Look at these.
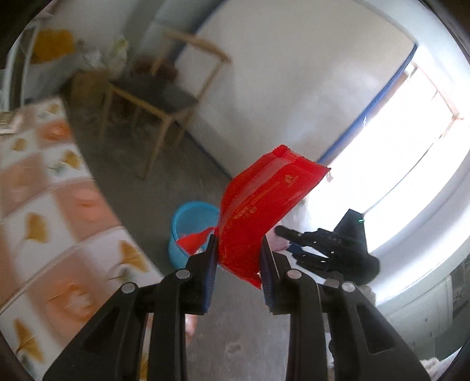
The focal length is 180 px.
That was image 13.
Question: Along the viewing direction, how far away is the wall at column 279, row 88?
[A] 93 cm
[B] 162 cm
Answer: [A] 93 cm

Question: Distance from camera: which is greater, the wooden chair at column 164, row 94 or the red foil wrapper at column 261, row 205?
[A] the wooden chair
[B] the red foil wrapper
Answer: [A] the wooden chair

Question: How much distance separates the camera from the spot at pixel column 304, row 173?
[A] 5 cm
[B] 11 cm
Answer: [B] 11 cm

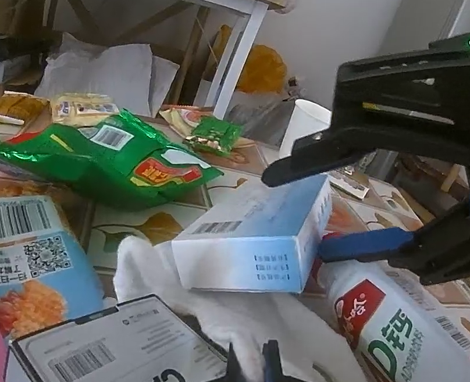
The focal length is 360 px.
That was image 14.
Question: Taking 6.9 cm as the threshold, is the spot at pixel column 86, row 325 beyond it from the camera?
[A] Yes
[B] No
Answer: [A] Yes

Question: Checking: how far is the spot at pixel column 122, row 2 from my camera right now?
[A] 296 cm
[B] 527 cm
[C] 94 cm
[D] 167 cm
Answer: [D] 167 cm

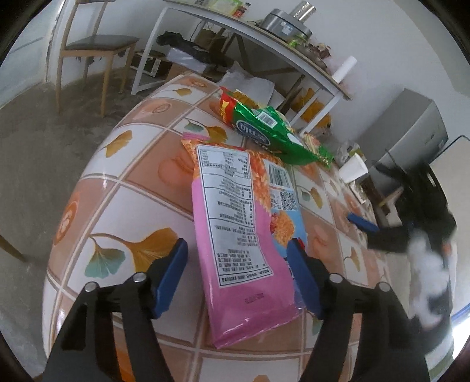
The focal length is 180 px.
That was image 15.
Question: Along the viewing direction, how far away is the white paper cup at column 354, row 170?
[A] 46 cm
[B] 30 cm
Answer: [A] 46 cm

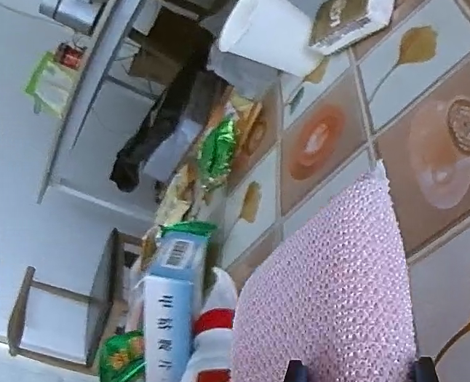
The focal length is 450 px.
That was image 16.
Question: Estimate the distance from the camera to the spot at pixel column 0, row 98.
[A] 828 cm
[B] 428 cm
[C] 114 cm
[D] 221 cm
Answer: [D] 221 cm

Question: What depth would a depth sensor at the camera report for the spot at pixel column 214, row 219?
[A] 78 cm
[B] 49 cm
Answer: [B] 49 cm

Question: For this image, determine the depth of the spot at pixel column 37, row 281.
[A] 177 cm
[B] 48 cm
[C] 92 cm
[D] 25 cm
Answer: [A] 177 cm

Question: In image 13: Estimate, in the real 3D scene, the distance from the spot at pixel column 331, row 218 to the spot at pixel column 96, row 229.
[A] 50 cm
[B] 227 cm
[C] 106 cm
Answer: [B] 227 cm

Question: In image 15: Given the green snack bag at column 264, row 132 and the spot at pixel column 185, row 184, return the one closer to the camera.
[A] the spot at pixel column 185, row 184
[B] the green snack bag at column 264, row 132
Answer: [A] the spot at pixel column 185, row 184

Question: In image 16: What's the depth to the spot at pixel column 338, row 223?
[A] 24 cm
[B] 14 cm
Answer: [B] 14 cm

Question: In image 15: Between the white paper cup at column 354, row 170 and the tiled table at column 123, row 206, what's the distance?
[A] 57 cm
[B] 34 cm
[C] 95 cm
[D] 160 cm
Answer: [A] 57 cm

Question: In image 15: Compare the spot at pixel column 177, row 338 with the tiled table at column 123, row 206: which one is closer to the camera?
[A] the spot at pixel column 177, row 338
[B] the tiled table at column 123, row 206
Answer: [A] the spot at pixel column 177, row 338

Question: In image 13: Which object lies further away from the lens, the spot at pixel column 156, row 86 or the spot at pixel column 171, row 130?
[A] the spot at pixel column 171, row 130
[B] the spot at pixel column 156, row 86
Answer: [A] the spot at pixel column 171, row 130

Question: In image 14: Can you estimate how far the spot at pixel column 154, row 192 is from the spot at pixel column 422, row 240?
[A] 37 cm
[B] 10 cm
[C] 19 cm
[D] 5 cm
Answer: [C] 19 cm

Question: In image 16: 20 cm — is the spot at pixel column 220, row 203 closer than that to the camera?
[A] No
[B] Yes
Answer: [A] No

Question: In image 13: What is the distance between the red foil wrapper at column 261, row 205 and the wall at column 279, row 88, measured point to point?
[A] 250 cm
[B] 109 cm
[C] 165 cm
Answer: [B] 109 cm

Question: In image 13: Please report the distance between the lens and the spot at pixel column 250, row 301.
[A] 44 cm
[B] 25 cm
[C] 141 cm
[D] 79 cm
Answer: [D] 79 cm

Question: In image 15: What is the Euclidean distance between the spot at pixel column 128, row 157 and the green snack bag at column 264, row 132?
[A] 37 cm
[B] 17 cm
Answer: [B] 17 cm

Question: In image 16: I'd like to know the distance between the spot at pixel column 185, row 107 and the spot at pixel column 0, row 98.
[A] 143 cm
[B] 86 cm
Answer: [A] 143 cm

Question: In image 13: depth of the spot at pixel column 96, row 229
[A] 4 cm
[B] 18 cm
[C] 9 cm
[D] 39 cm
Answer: [B] 18 cm

